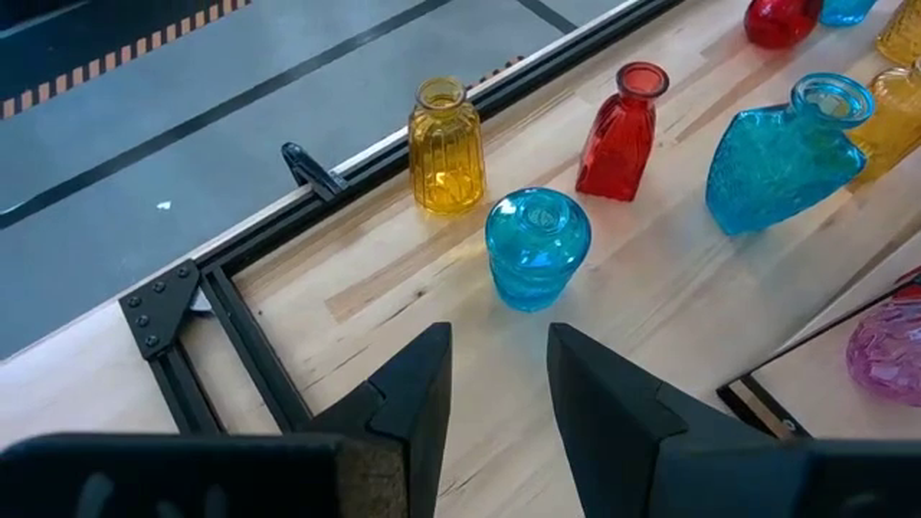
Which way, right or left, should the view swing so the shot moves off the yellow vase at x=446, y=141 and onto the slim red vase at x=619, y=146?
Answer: right
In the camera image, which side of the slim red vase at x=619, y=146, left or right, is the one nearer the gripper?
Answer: left
